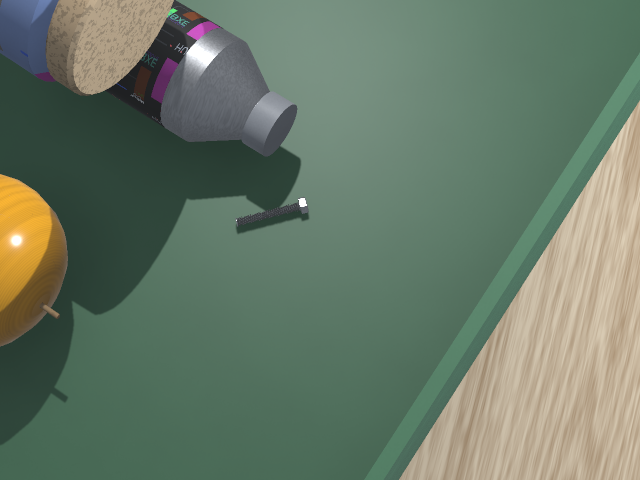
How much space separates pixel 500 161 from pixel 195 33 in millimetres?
169

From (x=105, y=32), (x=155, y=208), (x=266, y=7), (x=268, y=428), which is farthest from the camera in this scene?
(x=266, y=7)

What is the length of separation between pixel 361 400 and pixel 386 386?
1.4 centimetres

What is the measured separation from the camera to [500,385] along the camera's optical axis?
0.517 m

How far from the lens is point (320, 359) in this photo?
52.0 cm

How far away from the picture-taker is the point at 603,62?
0.571 m

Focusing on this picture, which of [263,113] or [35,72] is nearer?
[35,72]

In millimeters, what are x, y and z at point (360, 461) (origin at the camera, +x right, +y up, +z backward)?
(19, -105, -503)

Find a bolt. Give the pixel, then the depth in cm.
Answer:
(275, 212), 54.1 cm

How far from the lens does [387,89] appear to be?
1.866 feet

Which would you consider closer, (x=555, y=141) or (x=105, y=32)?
(x=105, y=32)

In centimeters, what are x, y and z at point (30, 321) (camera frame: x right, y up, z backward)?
(-13.3, -3.8, -49.0)

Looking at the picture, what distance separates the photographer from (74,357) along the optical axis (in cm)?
52.3

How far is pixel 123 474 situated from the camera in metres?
0.504

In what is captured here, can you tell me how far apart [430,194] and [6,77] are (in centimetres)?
23.7

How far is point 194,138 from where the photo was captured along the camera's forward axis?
53.3cm

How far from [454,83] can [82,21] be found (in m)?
0.215

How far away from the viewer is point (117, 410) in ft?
1.686
